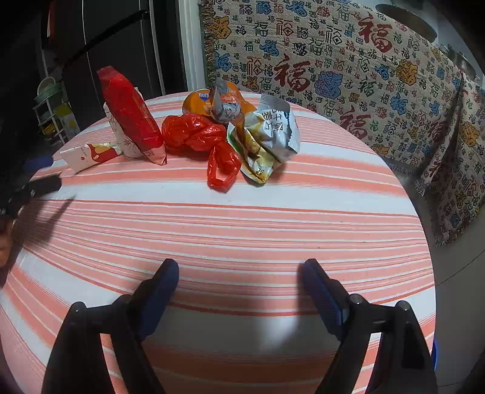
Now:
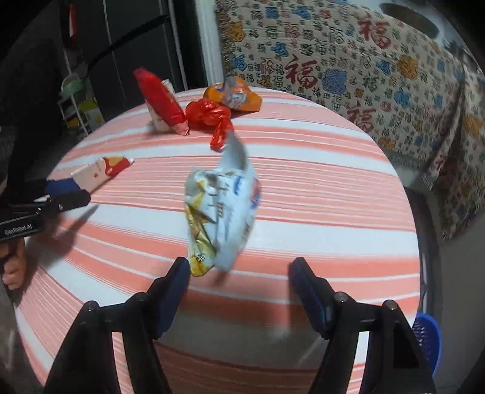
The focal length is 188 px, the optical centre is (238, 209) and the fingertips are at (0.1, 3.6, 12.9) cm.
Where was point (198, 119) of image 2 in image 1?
[181, 142]
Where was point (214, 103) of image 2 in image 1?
[203, 119]
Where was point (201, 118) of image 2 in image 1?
[186, 142]
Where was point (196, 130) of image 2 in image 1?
[179, 157]
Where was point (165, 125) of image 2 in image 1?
[136, 150]
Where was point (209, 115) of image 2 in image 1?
[198, 137]
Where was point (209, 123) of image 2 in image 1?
[198, 149]
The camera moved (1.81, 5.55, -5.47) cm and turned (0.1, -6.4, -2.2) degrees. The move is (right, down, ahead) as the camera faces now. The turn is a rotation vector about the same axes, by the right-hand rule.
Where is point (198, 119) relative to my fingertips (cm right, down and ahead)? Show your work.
In image 1: (181, 142)
Lens distortion: too large to triangulate
Depth: about 23.1 cm
Right of the camera: about -5.5 cm
Down from the camera: about -12.4 cm
From the fingertips = (right, down, depth) - fingertips = (-5.5, -12.4, 23.1) - (0.1, 3.6, 12.9) = (-5.6, -16.0, 10.2) cm
Is that point where the fingertips would close? no
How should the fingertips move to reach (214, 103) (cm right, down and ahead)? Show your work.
In image 1: (203, 119)
Lens distortion: too large to triangulate
Depth: about 21.7 cm
Right of the camera: about -3.1 cm
Down from the camera: about -14.1 cm
From the fingertips = (right, down, depth) - fingertips = (-3.1, -14.1, 21.7) - (0.1, 3.6, 12.9) = (-3.2, -17.7, 8.8) cm
Is that point where the fingertips would close? no
